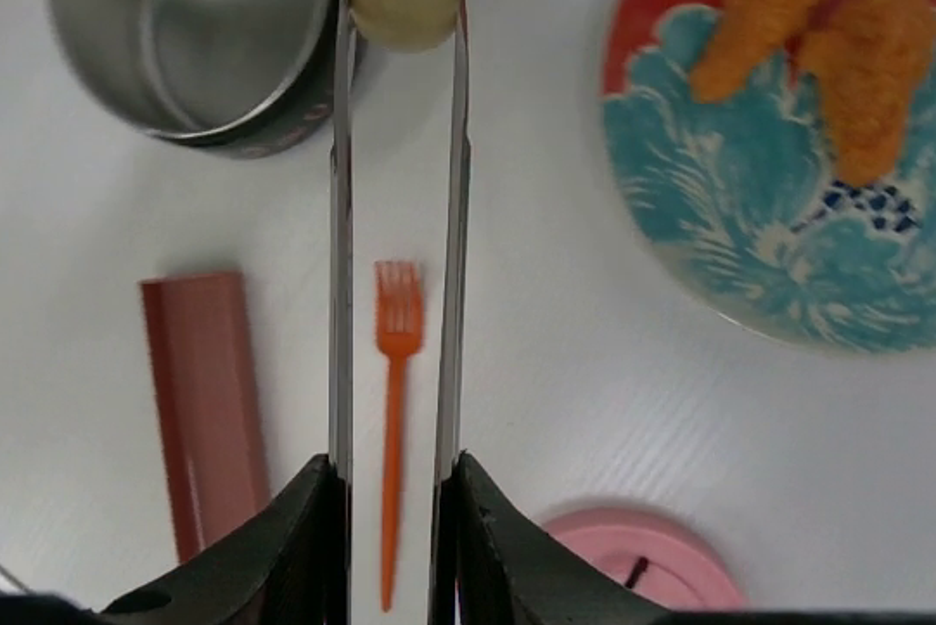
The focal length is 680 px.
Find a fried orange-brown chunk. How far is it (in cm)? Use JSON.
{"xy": [869, 59], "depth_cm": 24.5}
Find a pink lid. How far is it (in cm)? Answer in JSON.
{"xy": [642, 549], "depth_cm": 30.8}
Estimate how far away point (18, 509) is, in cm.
38.4
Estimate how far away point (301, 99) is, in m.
0.272
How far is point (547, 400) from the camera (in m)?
0.319
